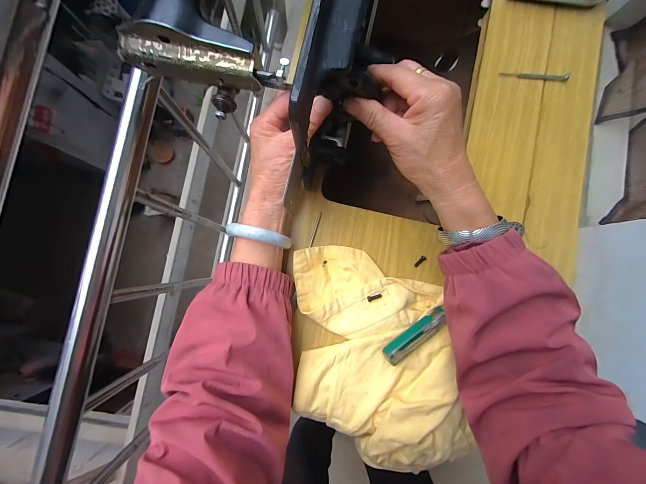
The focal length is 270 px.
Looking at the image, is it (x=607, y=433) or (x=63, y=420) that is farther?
(x=63, y=420)

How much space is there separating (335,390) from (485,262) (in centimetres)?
21.7

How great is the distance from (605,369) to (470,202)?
55.69 inches

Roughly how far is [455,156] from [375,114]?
8.0cm

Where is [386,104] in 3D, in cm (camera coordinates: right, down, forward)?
(6.5, -14.1, 28.1)

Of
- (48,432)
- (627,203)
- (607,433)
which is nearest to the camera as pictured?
(607,433)

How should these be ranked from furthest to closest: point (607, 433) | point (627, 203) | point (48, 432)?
point (627, 203) → point (48, 432) → point (607, 433)

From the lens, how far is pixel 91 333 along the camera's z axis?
1.144ft

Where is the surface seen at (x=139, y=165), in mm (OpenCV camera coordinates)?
(-249, -104, 372)

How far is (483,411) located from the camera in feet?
0.875

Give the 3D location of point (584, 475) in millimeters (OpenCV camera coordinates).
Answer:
(174, 155, 182)

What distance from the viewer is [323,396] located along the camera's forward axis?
0.325m

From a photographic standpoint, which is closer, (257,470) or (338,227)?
(257,470)

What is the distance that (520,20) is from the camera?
396mm

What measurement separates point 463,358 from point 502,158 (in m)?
0.275

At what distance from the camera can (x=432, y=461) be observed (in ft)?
1.031

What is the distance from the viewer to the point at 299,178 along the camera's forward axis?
0.268 metres

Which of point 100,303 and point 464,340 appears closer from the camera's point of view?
point 464,340

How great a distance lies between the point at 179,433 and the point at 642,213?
62.08 inches

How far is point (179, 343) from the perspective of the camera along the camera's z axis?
10.54 inches

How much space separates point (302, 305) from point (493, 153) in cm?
32.8

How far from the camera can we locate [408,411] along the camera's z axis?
1.010ft

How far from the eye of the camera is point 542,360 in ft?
0.770
